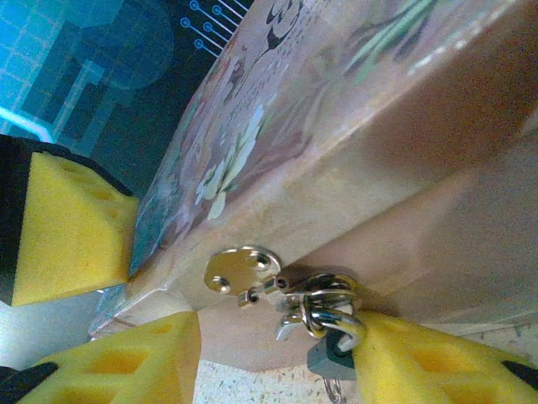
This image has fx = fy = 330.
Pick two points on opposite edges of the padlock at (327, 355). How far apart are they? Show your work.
Real size: about 1.3 cm
Endpoints: (307, 355), (351, 355)
Size in the image = 351 - 307 = 44 px
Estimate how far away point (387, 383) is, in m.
0.067
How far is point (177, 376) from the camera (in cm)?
7.5
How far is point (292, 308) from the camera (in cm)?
8.0
